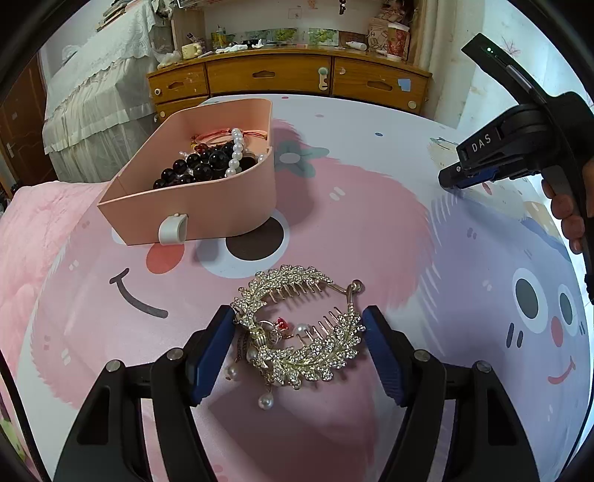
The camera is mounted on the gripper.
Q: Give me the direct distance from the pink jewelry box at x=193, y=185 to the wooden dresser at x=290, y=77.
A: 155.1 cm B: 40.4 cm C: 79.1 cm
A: C
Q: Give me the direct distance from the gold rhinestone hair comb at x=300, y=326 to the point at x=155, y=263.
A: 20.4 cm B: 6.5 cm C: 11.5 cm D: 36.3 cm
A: C
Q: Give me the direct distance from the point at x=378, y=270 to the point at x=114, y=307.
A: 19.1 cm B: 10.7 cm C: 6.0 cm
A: A
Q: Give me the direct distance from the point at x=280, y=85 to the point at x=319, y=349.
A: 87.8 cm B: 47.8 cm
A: A
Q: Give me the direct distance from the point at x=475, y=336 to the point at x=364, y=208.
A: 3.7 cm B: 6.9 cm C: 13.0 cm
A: C
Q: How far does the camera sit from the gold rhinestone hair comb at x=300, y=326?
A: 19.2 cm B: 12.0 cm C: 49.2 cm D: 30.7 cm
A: B
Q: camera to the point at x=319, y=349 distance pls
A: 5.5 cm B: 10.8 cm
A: B
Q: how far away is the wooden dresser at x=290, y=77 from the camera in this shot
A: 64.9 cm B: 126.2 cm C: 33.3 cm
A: A
